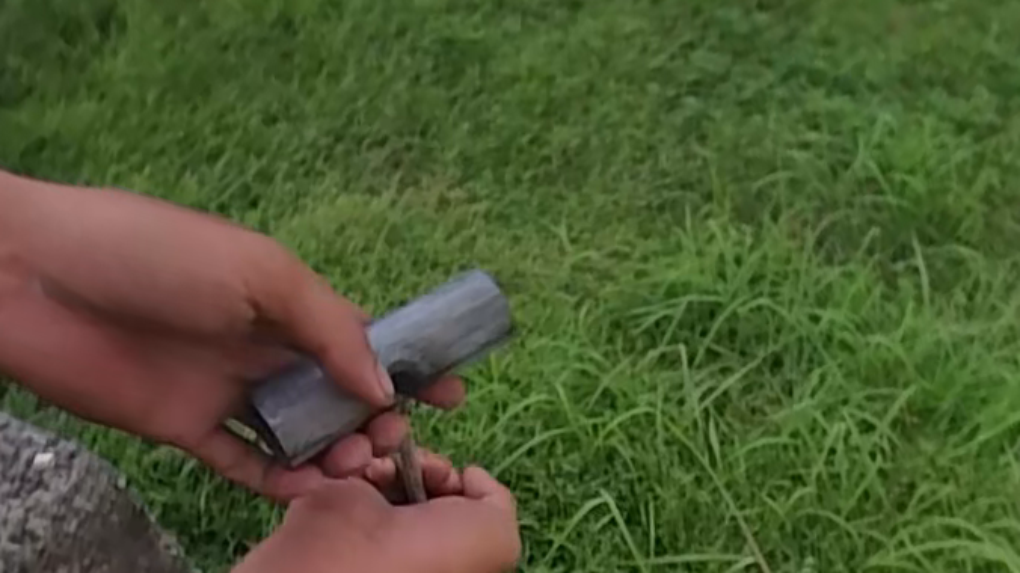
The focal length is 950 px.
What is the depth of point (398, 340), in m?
0.34
